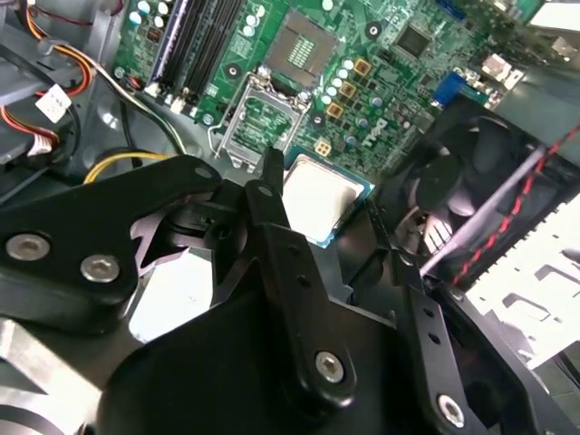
Compare the depth of pixel 449,238 and pixel 348,256; which is closer to the camera? Pixel 348,256.
Let me know the depth of pixel 309,176. 14 cm.
Distance of pixel 51,138 relative to pixel 517,405? 29 cm.
how far away is pixel 207,35 from the camera in this shot 25 cm.
is pixel 51,138 closer than 50 cm to the camera Yes.
Distance of pixel 83,231 from the lens? 7 cm.
What depth would a depth sensor at the camera report for pixel 517,405? 8 cm.
